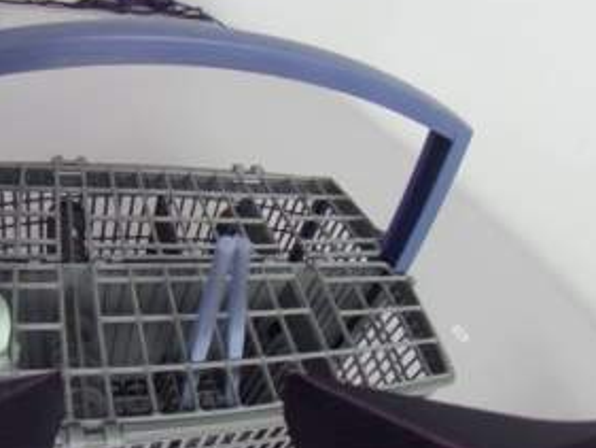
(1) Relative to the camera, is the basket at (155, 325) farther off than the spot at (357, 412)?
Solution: yes
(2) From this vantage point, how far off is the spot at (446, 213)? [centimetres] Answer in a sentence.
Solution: The camera is separated from the spot at (446, 213) by 61.6 centimetres.
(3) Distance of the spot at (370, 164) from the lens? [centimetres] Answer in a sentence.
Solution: The spot at (370, 164) has a depth from the camera of 63.9 centimetres.
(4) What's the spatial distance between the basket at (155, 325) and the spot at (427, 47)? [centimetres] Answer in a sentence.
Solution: Measured in 3D, the distance from the basket at (155, 325) to the spot at (427, 47) is 64.7 centimetres.
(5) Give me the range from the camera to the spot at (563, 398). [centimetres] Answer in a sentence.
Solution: The camera is separated from the spot at (563, 398) by 42.1 centimetres.
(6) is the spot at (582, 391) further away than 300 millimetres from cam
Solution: yes
